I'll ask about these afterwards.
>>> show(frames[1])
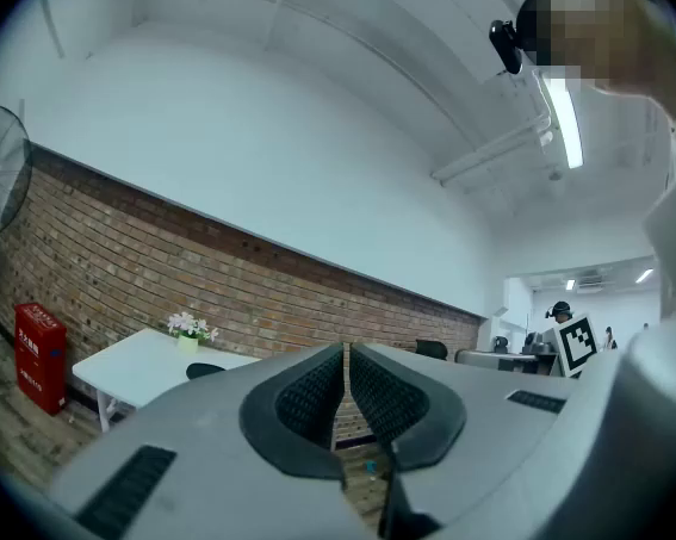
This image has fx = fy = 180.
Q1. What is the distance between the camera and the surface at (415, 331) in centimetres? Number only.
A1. 160

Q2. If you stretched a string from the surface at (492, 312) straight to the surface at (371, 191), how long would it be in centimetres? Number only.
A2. 269

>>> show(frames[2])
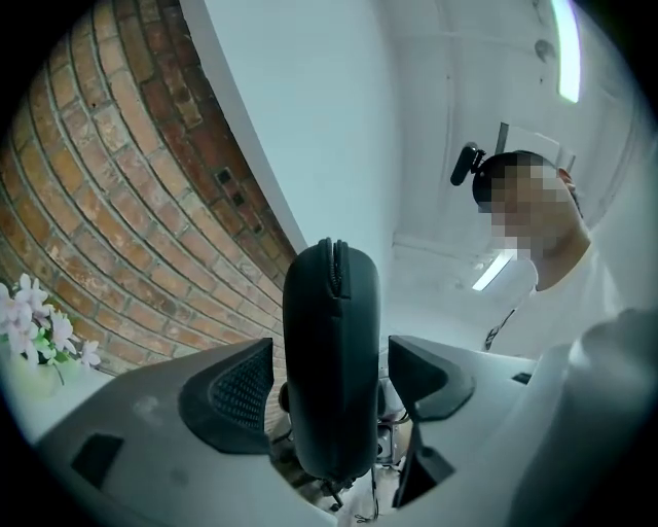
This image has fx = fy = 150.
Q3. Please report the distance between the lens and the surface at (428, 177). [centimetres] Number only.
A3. 148

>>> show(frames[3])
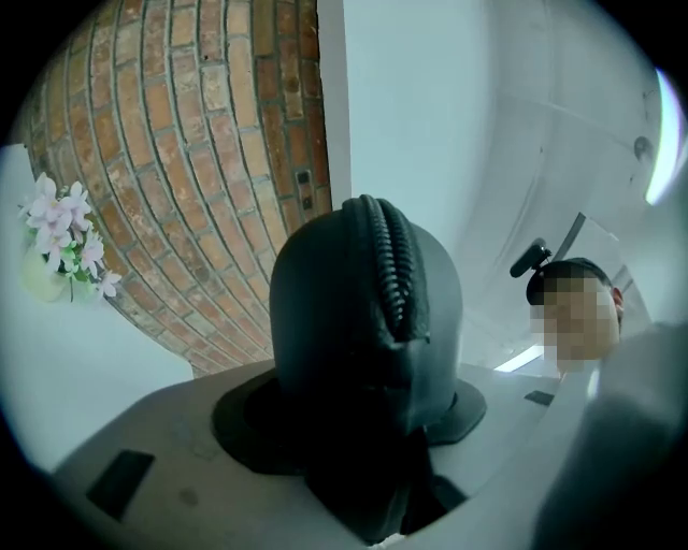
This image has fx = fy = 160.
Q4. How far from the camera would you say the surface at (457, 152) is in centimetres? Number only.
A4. 58

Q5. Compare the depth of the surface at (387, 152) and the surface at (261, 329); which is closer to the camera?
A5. surface at (387, 152)

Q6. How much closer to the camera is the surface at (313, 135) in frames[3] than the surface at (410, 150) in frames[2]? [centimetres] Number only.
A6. 100

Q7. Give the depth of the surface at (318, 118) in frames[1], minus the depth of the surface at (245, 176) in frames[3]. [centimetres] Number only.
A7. 79

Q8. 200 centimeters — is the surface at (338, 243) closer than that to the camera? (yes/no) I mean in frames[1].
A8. yes

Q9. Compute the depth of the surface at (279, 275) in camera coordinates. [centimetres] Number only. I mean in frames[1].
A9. 107

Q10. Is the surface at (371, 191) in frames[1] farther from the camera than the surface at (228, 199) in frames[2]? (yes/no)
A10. yes

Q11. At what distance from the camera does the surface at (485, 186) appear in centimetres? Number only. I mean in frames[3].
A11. 117

